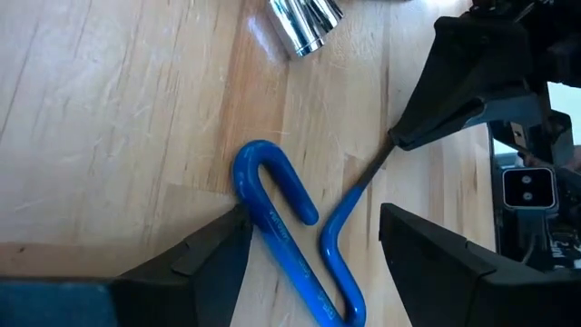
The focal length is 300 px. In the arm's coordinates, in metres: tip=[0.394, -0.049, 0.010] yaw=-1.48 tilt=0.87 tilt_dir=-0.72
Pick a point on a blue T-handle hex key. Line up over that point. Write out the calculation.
Blue T-handle hex key: at (273, 213)
Spot straight below the gripper: (285, 218)
Gap right in the image ≈ -0.011 m
Gap up in the image ≈ 0.002 m
Image right, in the arm's axes = (cos(yaw), sin(yaw)) = (cos(-1.48), sin(-1.48)) = (0.091, -0.996)
Image up, in the arm's axes = (-sin(yaw), cos(yaw)) = (0.996, 0.091)
Move = gap right × image right + gap up × image up = -0.011 × (0.091, -0.996) + 0.002 × (0.996, 0.091) = (0.001, 0.011) m
Goal = tip + move = (0.394, -0.049) + (0.001, 0.011) = (0.395, -0.038) m
Distance to move = √(0.001² + 0.011²) = 0.011 m
Lined up already (within 0.02 m)? 0.011 < 0.02, so yes
